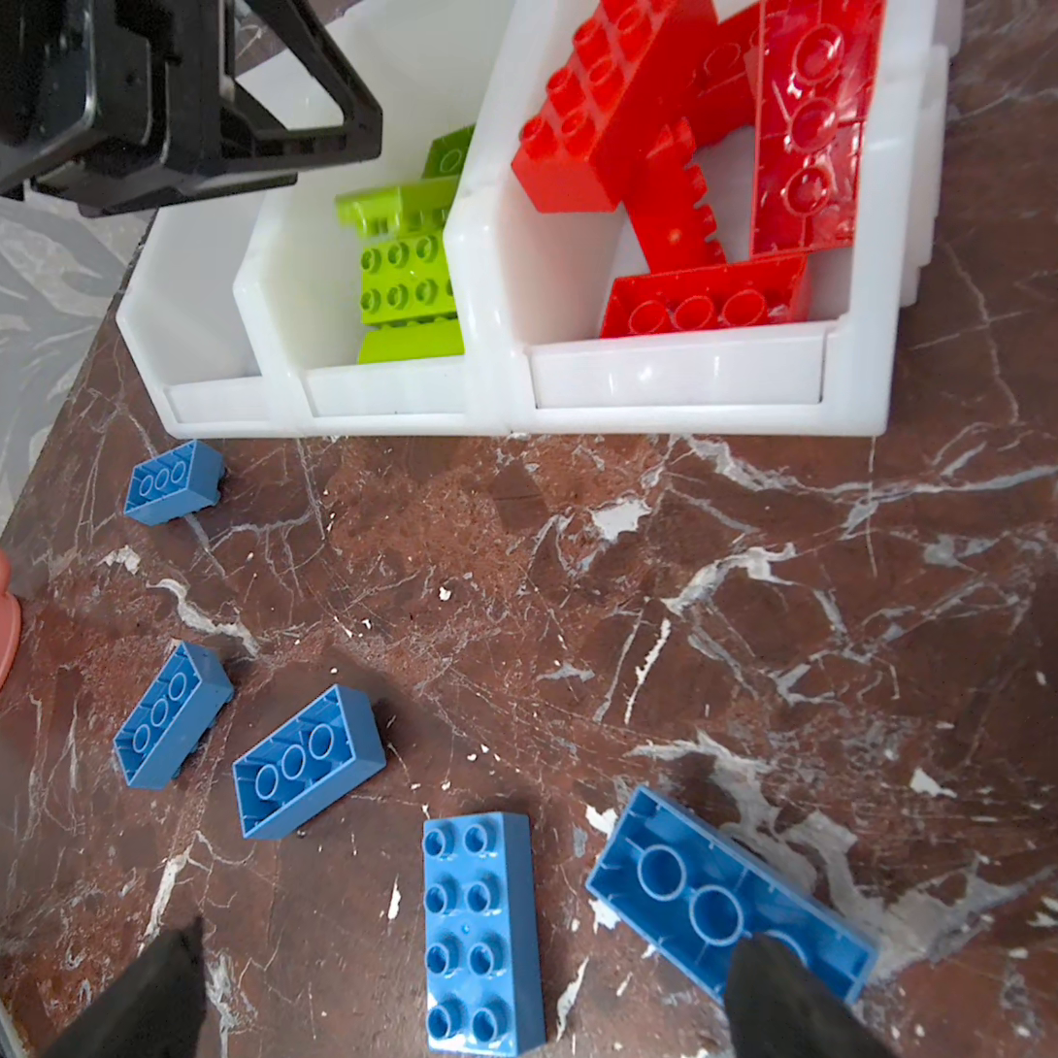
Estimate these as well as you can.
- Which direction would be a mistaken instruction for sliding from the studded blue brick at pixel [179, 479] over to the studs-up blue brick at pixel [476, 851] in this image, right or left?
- Left.
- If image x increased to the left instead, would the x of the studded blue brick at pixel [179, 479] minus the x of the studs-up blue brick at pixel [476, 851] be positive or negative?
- Positive.
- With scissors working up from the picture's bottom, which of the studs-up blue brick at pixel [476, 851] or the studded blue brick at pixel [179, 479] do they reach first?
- The studs-up blue brick.
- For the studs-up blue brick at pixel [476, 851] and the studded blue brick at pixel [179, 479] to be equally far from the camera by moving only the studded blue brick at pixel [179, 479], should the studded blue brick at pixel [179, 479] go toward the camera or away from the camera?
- Toward the camera.
